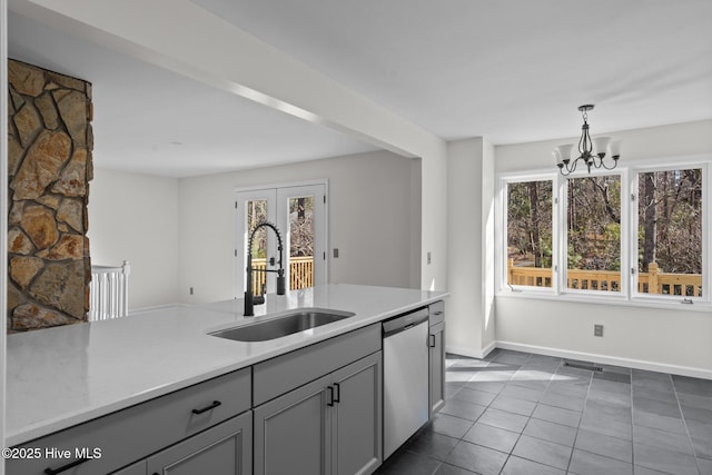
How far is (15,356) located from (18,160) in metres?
1.45

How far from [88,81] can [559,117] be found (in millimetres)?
3807

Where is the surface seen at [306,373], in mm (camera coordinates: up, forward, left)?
(-549, 1683, 200)

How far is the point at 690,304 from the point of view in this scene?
400cm

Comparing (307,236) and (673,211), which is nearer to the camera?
(673,211)

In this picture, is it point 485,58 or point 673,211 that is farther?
point 673,211

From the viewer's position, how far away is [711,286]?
3.93 m

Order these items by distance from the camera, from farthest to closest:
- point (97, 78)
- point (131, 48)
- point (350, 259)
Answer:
point (350, 259), point (97, 78), point (131, 48)

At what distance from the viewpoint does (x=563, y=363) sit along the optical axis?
4.38 metres

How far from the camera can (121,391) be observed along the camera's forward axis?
109 cm

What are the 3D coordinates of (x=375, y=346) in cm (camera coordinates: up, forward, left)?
(-57, 216, -10)

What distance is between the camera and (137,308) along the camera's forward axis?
262 inches

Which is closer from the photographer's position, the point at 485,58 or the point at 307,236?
the point at 485,58

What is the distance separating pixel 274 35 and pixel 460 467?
2662mm

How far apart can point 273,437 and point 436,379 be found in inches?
63.3

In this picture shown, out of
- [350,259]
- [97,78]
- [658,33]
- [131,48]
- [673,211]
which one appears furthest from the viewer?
[350,259]

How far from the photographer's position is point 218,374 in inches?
51.0

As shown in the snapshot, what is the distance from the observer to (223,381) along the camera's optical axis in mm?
1327

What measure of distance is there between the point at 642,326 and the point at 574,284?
75cm

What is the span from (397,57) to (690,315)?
3761mm

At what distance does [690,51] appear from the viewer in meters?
2.51

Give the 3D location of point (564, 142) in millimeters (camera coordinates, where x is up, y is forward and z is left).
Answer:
(1031, 4535, -2274)

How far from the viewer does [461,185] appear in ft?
15.4
